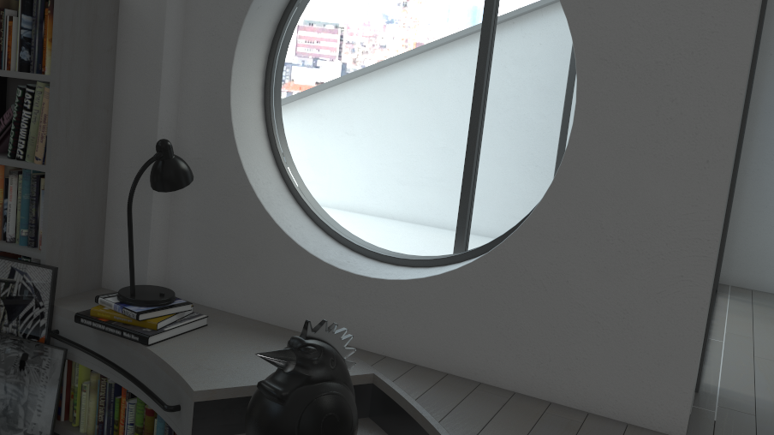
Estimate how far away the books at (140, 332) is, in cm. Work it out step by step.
Endpoints: (74, 320), (207, 323)
Actual size ≈ 54.7 cm
Size in pixels = √((207 − 74)² + (323 − 320)²) = 133 px
Focal length ≈ 760 px
Depth = focal length × actual size / size in pixels = 760 × 54.7 / 133 = 312.6 cm
